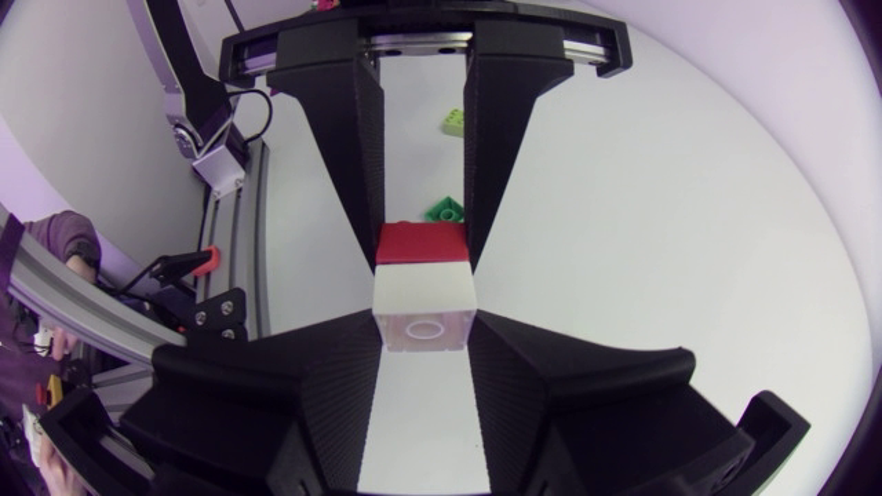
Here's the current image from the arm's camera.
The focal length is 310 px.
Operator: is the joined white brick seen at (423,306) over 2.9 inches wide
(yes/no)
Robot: no
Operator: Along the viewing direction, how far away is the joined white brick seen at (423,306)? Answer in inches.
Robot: 4.0 inches
